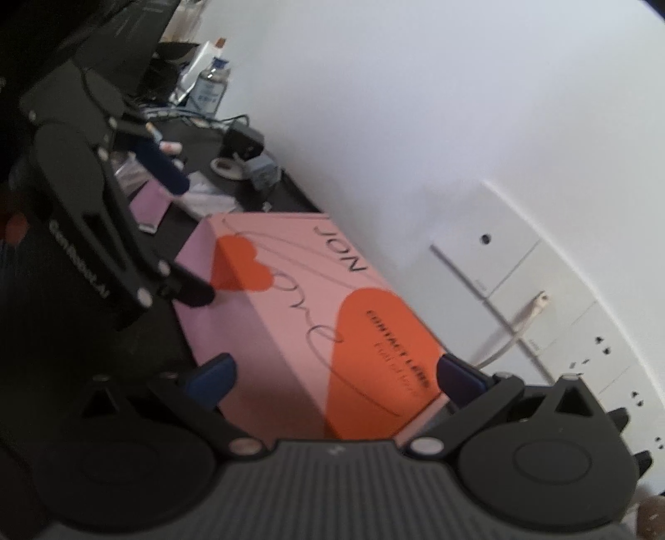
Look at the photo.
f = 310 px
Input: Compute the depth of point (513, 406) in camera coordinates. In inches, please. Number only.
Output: 2.9
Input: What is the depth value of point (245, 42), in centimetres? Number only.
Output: 48.8
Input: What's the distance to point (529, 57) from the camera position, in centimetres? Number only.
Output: 21.3
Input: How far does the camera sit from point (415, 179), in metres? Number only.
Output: 0.331
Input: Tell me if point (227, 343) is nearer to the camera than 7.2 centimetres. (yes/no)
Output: no
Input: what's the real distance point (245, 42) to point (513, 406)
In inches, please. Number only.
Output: 28.8
